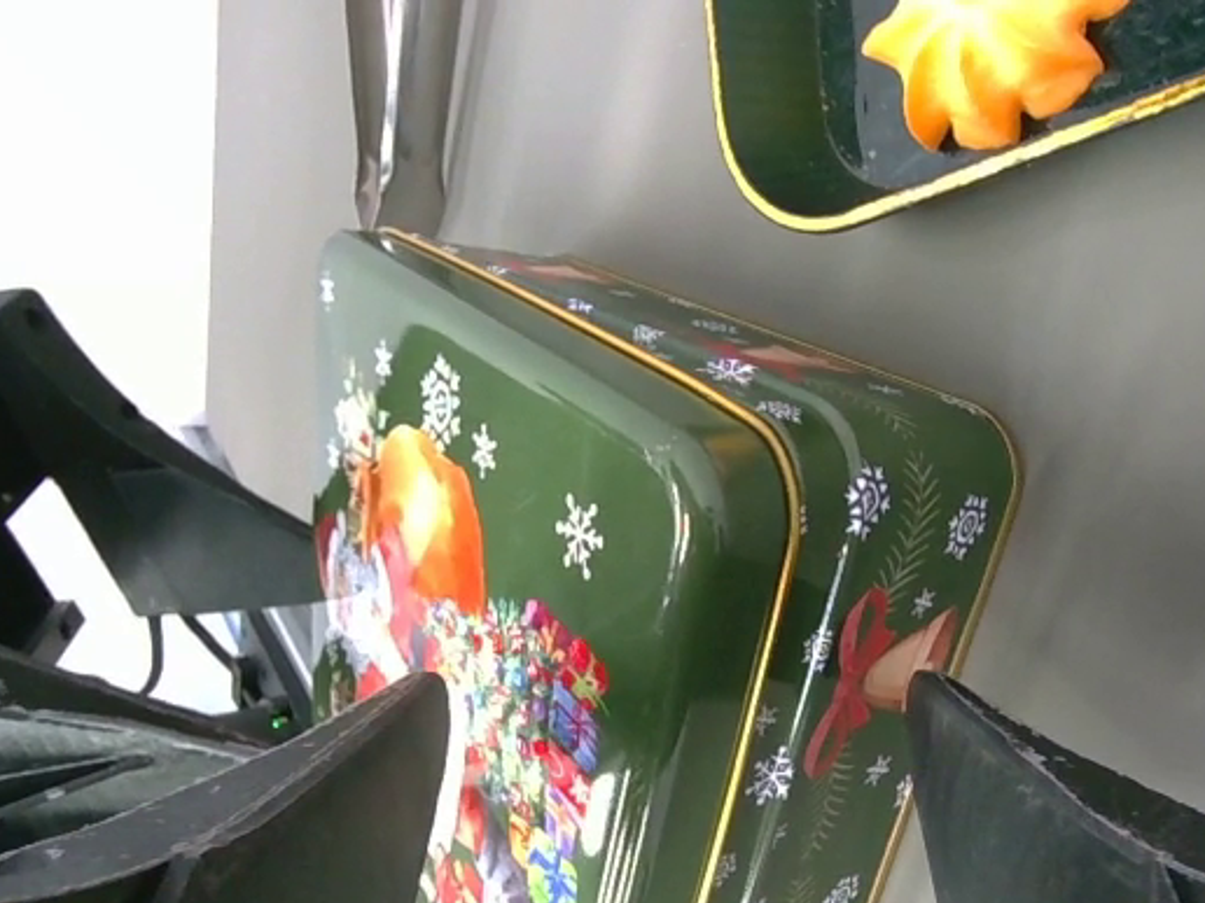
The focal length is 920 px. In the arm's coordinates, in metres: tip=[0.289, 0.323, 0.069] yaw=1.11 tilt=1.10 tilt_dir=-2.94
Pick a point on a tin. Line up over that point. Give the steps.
Tin: at (655, 703)
Where the gripper would land: (675, 691)
Offset right in the image ≈ 0.014 m (as if seen from straight overhead; perspective puts the point's pixel left of the landing spot)
Offset up in the image ≈ 0.003 m
Image right, in the arm's axes = (cos(yaw), sin(yaw)) = (cos(1.11), sin(1.11)) = (0.445, 0.896)
Image up, in the arm's axes = (-sin(yaw), cos(yaw)) = (-0.896, 0.445)
Move = offset right × image right + offset up × image up = 0.014 × (0.445, 0.896) + 0.003 × (-0.896, 0.445) = (0.004, 0.014) m
Goal = tip + move = (0.289, 0.323) + (0.004, 0.014) = (0.293, 0.337) m
Length of the move = √(0.004² + 0.014²) = 0.015 m
Lined up to begin with (within 0.02 m)? 0.015 < 0.02, so yes
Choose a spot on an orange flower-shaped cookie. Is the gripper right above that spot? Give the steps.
Orange flower-shaped cookie: at (991, 52)
Where the gripper would land: (675, 691)
Offset right in the image ≈ 0.032 m
Offset up in the image ≈ 0.101 m
Image right, in the arm's axes = (cos(yaw), sin(yaw)) = (cos(1.11), sin(1.11)) = (0.445, 0.896)
Image up, in the arm's axes = (-sin(yaw), cos(yaw)) = (-0.896, 0.445)
Move = offset right × image right + offset up × image up = 0.032 × (0.445, 0.896) + 0.101 × (-0.896, 0.445) = (-0.076, 0.074) m
Goal = tip + move = (0.289, 0.323) + (-0.076, 0.074) = (0.213, 0.397) m
Length of the move = √((-0.076)² + 0.074²) = 0.106 m
Lined up (within 0.02 m)? 0.106 ≥ 0.02, so no
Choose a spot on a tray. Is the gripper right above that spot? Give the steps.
Tray: at (746, 164)
Where the gripper would land: (675, 691)
Offset right in the image ≈ -0.013 m (as if seen from straight overhead; perspective puts the point's pixel right of the landing spot)
Offset up in the image ≈ 0.092 m
Image right, in the arm's axes = (cos(yaw), sin(yaw)) = (cos(1.11), sin(1.11)) = (0.445, 0.896)
Image up, in the arm's axes = (-sin(yaw), cos(yaw)) = (-0.896, 0.445)
Move = offset right × image right + offset up × image up = -0.013 × (0.445, 0.896) + 0.092 × (-0.896, 0.445) = (-0.088, 0.029) m
Goal = tip + move = (0.289, 0.323) + (-0.088, 0.029) = (0.201, 0.352) m
Length of the move = √((-0.088)² + 0.029²) = 0.093 m
Lined up (within 0.02 m)? 0.093 ≥ 0.02, so no
